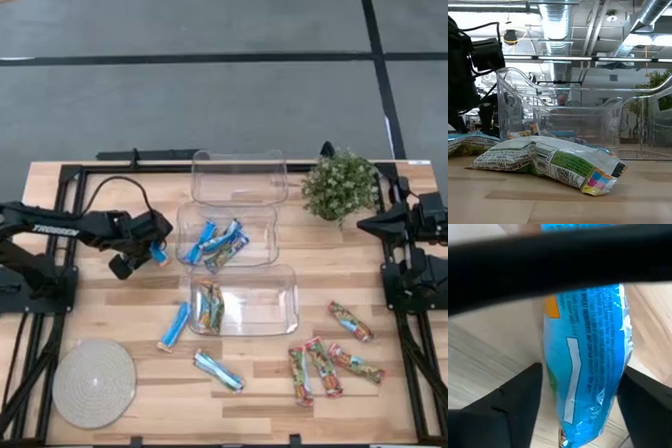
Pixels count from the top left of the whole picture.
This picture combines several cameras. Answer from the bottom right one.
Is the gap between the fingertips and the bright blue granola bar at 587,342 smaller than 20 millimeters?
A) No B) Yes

A

